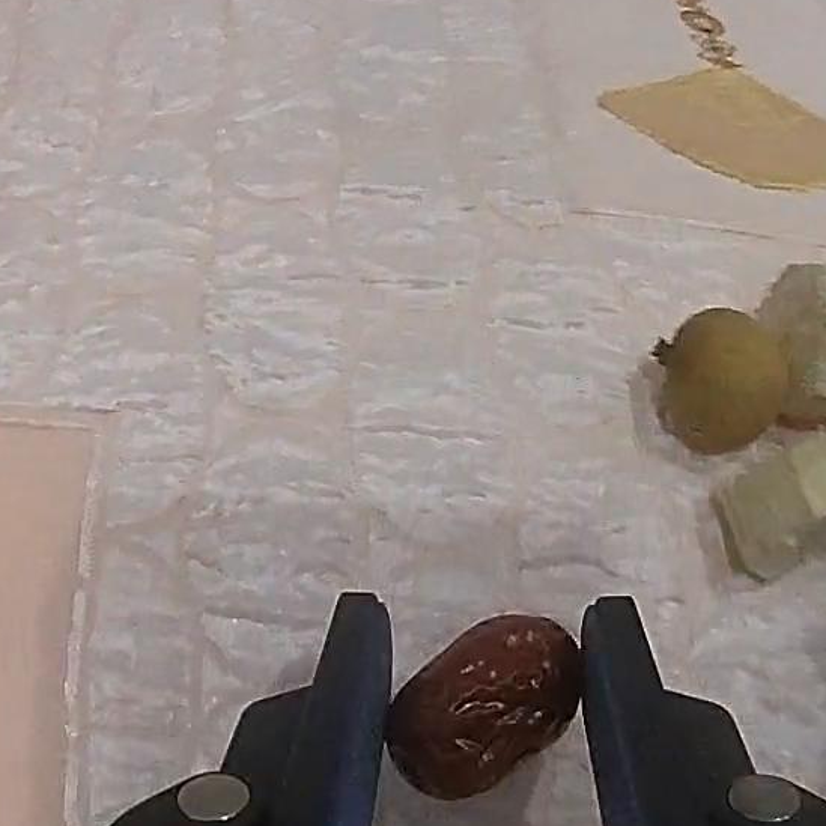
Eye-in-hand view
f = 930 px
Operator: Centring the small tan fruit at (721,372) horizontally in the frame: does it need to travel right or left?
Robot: left
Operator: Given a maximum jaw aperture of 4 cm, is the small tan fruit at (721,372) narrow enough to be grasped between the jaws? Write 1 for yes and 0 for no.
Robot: 1
